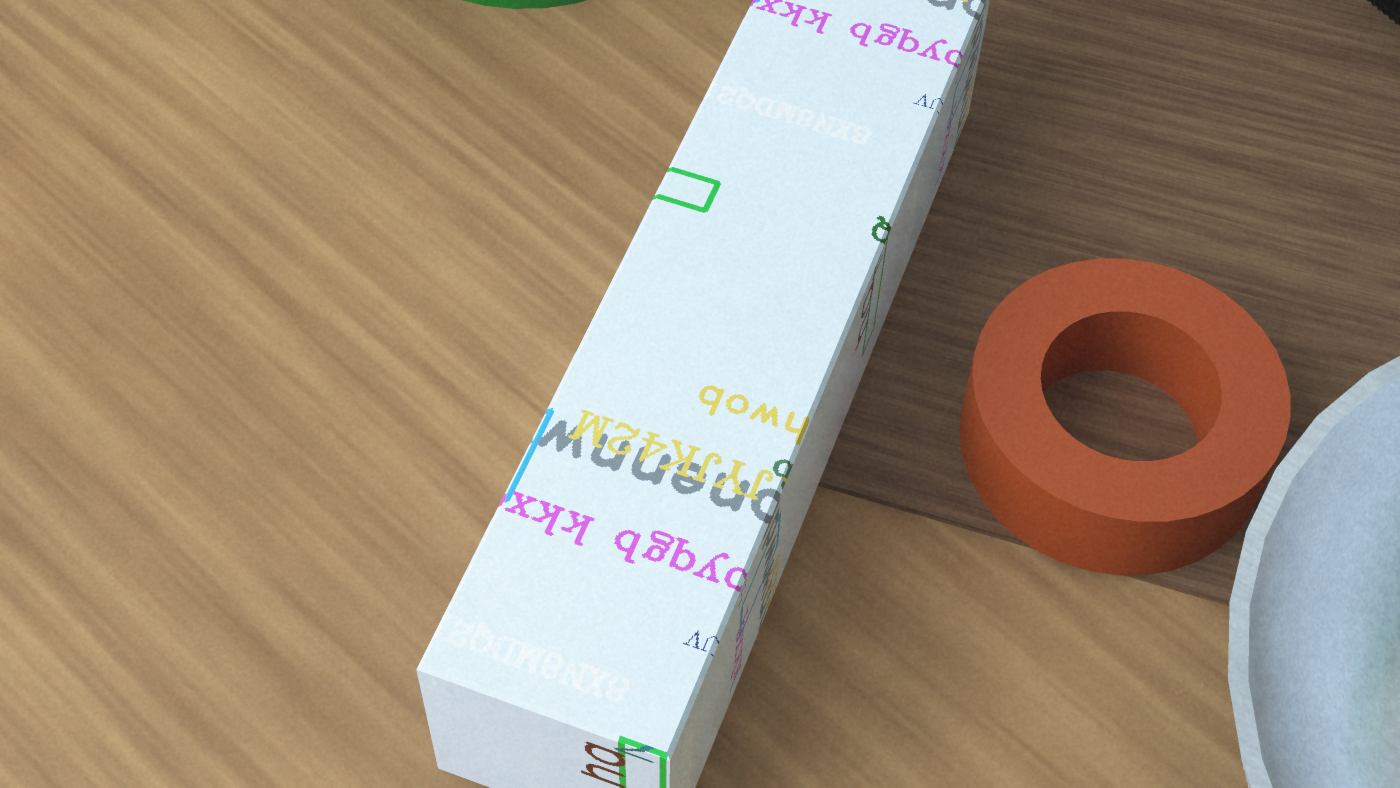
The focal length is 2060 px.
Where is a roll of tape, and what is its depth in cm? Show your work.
Pixel: (1153, 346)
Edges: (1053, 558), (1185, 273)
Size in pixels = sqrt((1185 - 1053)^2 + (558 - 273)^2) = 314 px
Real size: about 5.9 cm
Distance = focal length * real size / size in pixels = 2060 * 5.9 / 314 = 38.7 cm
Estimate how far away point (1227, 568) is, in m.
0.37
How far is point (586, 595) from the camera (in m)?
0.32
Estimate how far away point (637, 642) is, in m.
0.31
